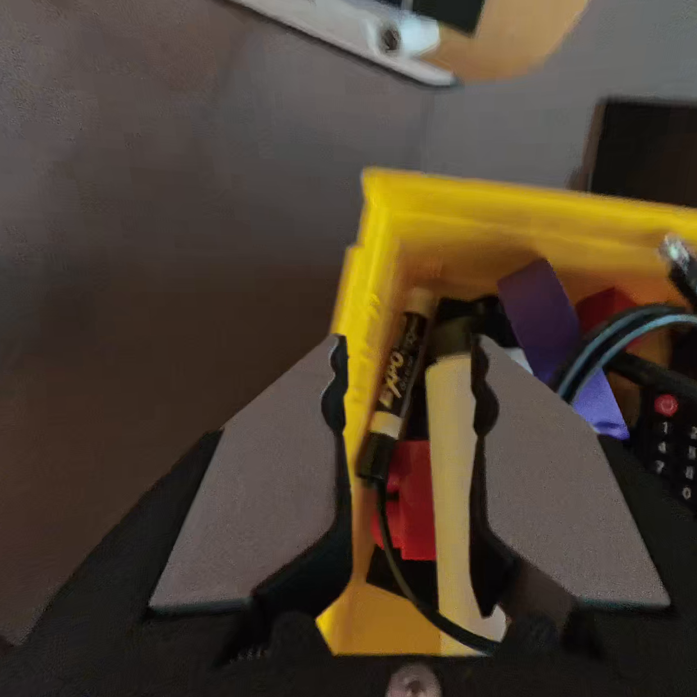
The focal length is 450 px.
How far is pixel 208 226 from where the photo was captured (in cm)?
33.3

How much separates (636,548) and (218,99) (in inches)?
14.59

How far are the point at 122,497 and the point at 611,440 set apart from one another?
318 mm

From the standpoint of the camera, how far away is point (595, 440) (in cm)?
8.4

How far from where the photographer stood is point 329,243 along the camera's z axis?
0.311m

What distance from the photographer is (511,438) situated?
0.087 m

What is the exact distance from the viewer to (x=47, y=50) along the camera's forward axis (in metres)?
0.381

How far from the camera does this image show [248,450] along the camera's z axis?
91 mm

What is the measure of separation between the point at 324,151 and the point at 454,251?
0.134 metres

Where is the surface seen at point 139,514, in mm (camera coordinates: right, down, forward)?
(-34, 28, 79)

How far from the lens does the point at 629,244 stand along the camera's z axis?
0.190m

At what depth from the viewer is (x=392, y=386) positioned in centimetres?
24.5

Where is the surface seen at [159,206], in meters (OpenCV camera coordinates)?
(-0.126, -0.095, 0.343)

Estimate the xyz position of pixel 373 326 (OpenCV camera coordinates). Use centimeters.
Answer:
(1.5, -1.0, 23.0)

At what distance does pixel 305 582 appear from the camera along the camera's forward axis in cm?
6.7

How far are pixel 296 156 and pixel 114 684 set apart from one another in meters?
0.318
